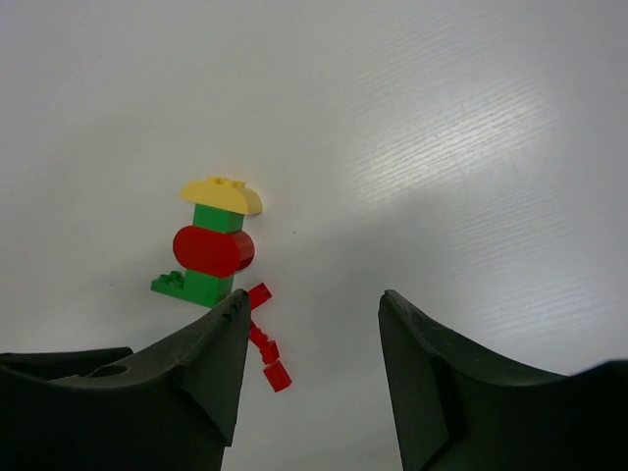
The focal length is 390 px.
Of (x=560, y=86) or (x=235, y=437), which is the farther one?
(x=235, y=437)

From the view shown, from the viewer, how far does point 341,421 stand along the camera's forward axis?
346 millimetres

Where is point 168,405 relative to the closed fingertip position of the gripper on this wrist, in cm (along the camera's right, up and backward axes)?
(-2.4, -0.5, 8.4)

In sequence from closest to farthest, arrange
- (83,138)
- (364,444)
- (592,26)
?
(592,26) → (364,444) → (83,138)

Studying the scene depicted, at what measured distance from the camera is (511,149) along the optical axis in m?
0.29

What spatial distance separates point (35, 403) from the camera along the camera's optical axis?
0.04 metres

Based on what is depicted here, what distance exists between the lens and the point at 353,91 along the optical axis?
309mm

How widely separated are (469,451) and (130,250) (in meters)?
0.38

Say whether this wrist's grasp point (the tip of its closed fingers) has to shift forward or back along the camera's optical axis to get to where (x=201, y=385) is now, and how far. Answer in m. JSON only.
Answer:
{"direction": "back", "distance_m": 0.065}

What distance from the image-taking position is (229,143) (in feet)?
1.11

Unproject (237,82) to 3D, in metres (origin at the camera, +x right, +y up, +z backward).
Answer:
(-0.069, 0.133, -0.329)

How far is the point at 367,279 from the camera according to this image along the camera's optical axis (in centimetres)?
32.5

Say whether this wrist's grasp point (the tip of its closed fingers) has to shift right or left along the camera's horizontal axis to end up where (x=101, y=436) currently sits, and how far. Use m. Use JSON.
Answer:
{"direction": "left", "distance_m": 0.027}

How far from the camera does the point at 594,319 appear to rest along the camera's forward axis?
0.29 m

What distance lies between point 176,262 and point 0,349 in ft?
0.83

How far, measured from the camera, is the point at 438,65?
29.2 centimetres

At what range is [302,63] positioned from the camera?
12.41 inches

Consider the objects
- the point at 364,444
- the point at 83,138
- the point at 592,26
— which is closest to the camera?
the point at 592,26

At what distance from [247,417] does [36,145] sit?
0.34 m

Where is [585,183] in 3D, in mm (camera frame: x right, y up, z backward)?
(195, 40, -280)

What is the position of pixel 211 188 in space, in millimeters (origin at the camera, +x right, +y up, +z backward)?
(-87, 40, -314)

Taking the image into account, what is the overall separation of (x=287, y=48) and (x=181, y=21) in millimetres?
102

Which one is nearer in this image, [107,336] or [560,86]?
[560,86]

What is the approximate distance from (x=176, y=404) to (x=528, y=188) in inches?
11.59

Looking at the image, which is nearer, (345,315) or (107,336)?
(345,315)

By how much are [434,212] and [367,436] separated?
20.6 centimetres

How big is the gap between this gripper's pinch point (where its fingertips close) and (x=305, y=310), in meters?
0.20
